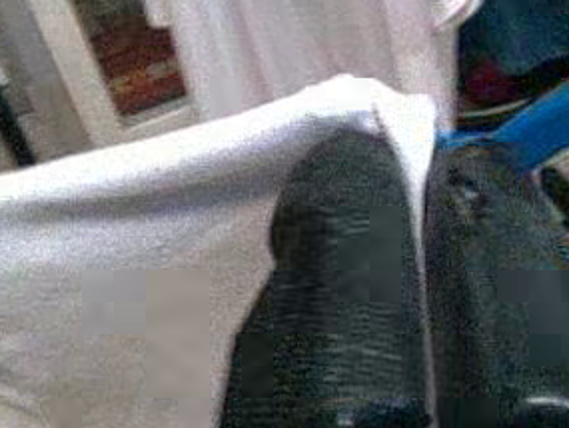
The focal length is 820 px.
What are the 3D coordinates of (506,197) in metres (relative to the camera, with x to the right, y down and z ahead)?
(0.022, -0.002, 0.079)

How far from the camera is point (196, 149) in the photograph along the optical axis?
0.355 ft

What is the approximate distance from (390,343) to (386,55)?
0.711 m

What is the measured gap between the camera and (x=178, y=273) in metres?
0.118

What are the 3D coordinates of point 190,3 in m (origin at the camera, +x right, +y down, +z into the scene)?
(-0.098, -0.221, 0.838)

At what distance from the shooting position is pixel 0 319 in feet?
0.433

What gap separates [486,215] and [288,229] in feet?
0.062

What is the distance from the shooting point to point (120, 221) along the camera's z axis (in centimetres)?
11.8

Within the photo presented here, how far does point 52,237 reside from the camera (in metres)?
0.123

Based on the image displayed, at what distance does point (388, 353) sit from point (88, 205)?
6.7 centimetres

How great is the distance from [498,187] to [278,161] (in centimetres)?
3.1

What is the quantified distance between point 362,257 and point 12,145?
799 millimetres

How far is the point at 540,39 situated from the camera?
0.784 m

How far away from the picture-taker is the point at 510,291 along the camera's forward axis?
0.067 meters

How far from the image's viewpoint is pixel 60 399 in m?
0.141

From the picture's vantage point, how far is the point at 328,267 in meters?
0.071

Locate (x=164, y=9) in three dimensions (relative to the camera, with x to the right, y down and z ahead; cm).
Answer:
(-12.8, -21.8, 85.4)
